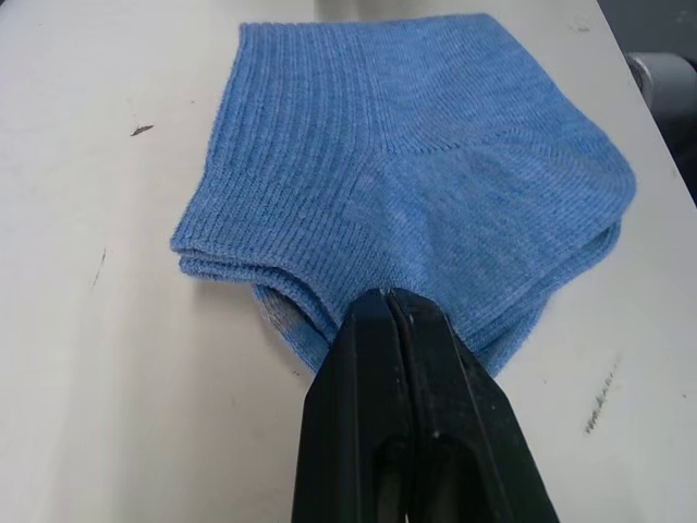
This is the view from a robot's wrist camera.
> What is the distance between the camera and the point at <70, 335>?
The depth is 0.102 m.
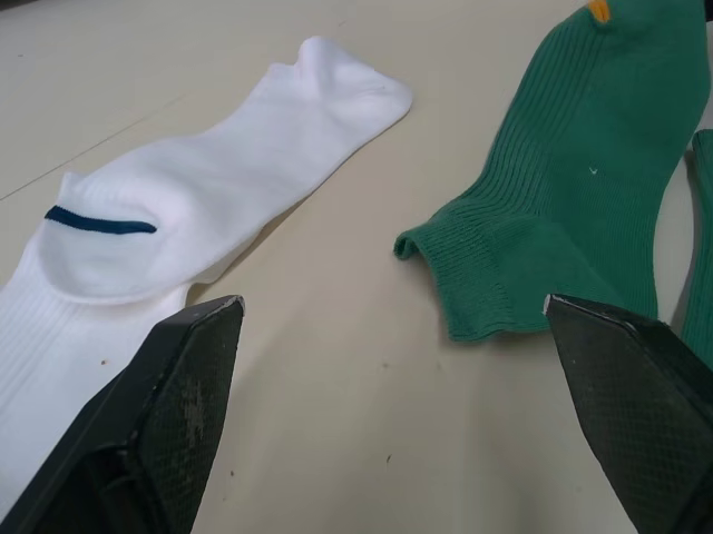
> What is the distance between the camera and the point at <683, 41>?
The depth is 0.189 m.
